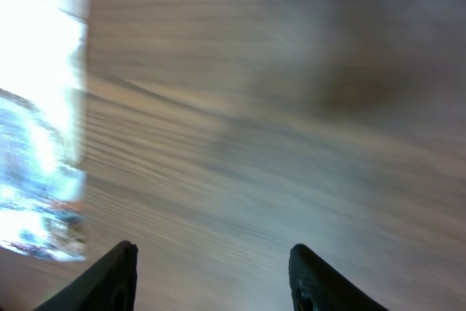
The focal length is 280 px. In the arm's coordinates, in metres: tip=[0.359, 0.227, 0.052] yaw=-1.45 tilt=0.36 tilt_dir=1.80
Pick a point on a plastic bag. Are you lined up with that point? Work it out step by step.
Plastic bag: pixel (16, 38)
Spot straight below the gripper: (260, 174)
Error right in the image ≈ -0.138 m
Error up in the image ≈ 0.062 m
Image right, in the arm's axes = (cos(yaw), sin(yaw)) = (cos(-1.45), sin(-1.45)) = (0.121, -0.993)
Image up, in the arm's axes = (-sin(yaw), cos(yaw)) = (0.993, 0.121)
Move = error right × image right + error up × image up = -0.138 × (0.121, -0.993) + 0.062 × (0.993, 0.121) = (0.045, 0.145) m
Target = tip + move = (0.359, 0.227) + (0.045, 0.145) = (0.404, 0.372) m
Distance to move = √(0.045² + 0.145²) = 0.152 m
Lined up (within 0.02 m)? 0.152 ≥ 0.02, so no
